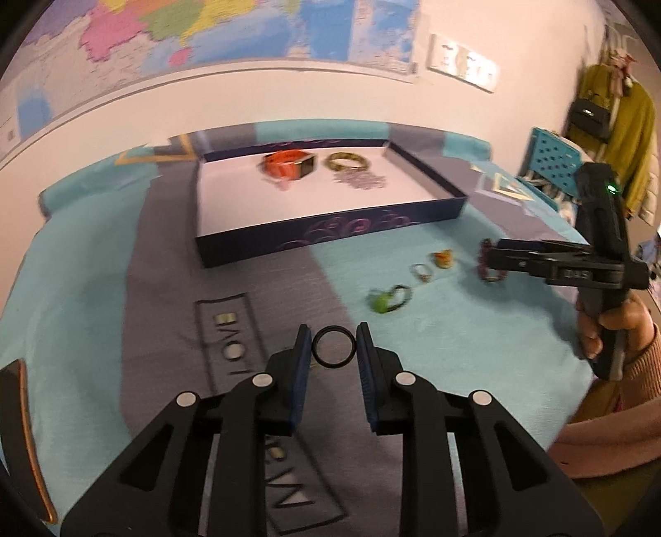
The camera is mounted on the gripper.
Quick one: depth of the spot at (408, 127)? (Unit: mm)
453 mm
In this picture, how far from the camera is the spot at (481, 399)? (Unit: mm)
62 mm
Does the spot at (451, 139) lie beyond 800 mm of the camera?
no
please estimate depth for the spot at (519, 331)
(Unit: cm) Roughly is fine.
17 cm
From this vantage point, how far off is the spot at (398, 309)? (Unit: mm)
183 mm
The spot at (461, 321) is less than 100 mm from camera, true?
no
